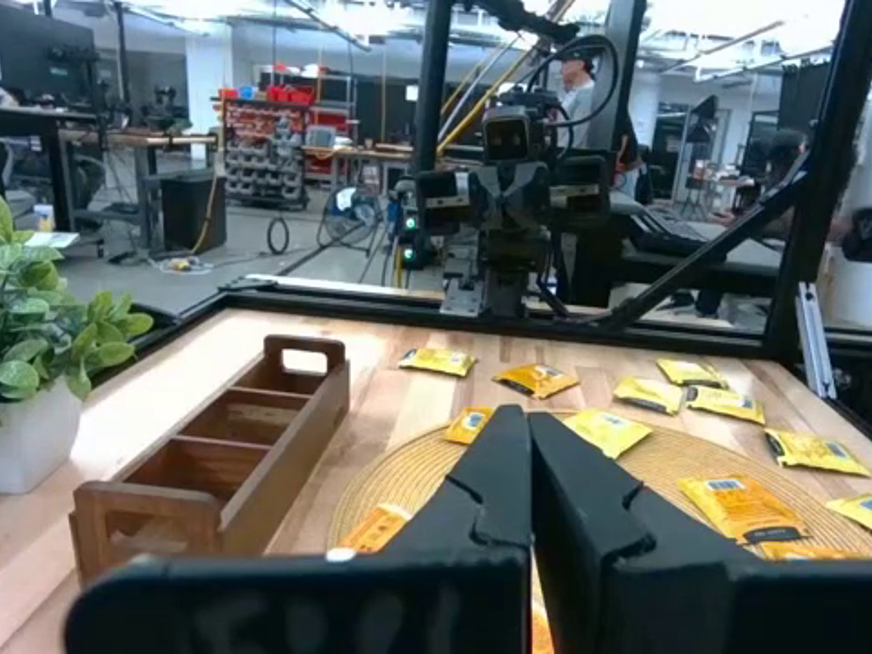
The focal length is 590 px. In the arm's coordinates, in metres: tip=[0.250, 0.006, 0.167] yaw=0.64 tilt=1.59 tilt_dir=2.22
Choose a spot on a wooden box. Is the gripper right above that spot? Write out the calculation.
Wooden box: at (197, 500)
Where the gripper would land: below the image
Error right in the image ≈ -0.144 m
Error up in the image ≈ 0.155 m
Image right, in the arm's axes = (cos(yaw), sin(yaw)) = (cos(0.64), sin(0.64)) = (0.802, 0.597)
Image up, in the arm's axes = (-sin(yaw), cos(yaw)) = (-0.597, 0.802)
Move = error right × image right + error up × image up = -0.144 × (0.802, 0.597) + 0.155 × (-0.597, 0.802) = (-0.208, 0.038) m
Goal = tip + move = (0.250, 0.006) + (-0.208, 0.038) = (0.042, 0.044) m
Length of the move = √((-0.208)² + 0.038²) = 0.211 m
Lined up (within 0.02 m)? 0.211 ≥ 0.02, so no
